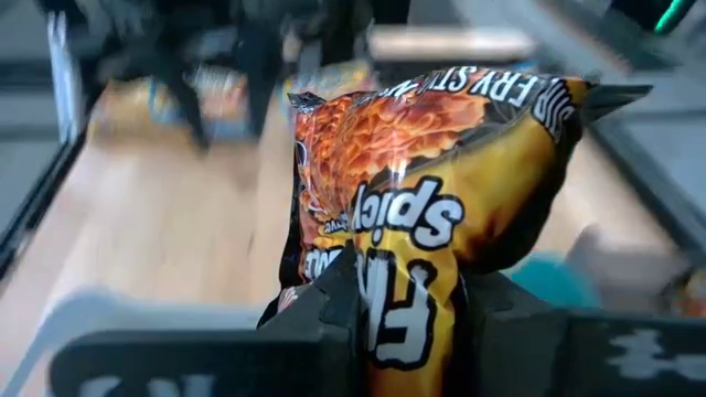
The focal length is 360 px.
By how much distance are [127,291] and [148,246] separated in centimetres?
5.1

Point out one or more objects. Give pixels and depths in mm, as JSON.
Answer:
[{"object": "packet", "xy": [430, 210], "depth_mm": 72}]

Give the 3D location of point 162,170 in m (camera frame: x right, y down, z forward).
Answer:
(-0.235, -0.035, 0.442)

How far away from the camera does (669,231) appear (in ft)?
1.37

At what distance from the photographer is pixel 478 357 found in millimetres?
61

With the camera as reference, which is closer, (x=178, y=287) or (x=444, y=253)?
(x=444, y=253)

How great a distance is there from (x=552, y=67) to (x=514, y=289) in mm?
679

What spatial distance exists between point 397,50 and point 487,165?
624 mm

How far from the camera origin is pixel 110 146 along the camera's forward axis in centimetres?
46.4

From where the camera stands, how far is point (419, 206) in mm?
72

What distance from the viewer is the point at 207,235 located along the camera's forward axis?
38.4cm

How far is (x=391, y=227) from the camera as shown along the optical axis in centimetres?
7.3

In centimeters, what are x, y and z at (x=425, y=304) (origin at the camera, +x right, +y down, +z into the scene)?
(1.4, 2.0, 6.7)

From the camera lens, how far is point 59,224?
1.254 feet

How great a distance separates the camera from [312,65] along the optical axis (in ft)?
1.70

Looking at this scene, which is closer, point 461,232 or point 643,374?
point 643,374

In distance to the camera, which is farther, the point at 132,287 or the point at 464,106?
the point at 132,287

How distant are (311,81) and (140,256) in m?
0.29
